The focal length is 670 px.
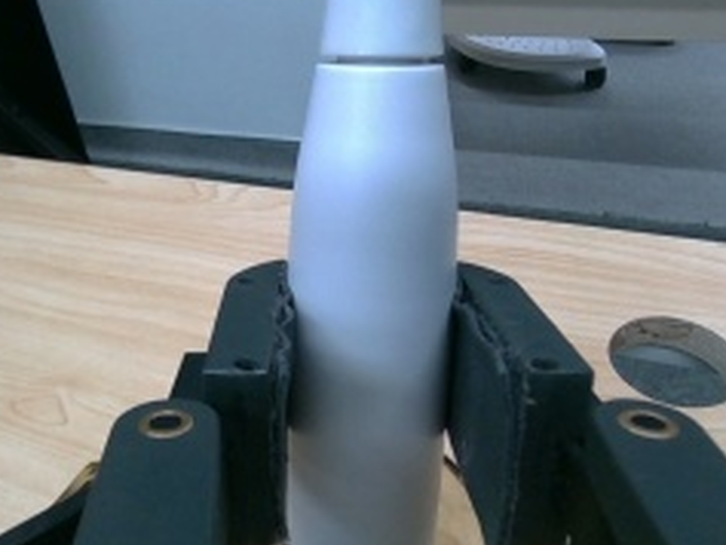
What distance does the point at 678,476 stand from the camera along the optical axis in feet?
0.212

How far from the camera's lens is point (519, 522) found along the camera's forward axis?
0.259 ft

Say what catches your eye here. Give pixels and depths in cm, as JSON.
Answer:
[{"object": "white electric toothbrush", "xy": [372, 289], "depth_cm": 8.8}]

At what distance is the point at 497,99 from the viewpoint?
1661mm

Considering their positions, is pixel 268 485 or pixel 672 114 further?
pixel 672 114

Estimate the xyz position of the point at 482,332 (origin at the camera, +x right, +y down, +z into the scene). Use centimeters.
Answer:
(1.5, 0.8, 8.8)

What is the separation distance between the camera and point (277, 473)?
7.7 centimetres

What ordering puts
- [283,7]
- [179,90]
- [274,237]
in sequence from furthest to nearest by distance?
[179,90], [283,7], [274,237]

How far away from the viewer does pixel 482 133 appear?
1.543m

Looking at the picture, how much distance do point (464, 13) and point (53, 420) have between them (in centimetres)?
111.5

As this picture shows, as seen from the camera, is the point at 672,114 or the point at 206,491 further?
the point at 672,114

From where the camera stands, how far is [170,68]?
1437 millimetres

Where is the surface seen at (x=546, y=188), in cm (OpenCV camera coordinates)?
(36.3, -16.8, 136.3)

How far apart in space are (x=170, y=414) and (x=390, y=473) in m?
0.037

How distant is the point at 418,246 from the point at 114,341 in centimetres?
25.5

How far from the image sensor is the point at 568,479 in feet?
0.254

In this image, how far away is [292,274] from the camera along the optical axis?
0.307ft

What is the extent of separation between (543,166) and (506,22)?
1.106 feet
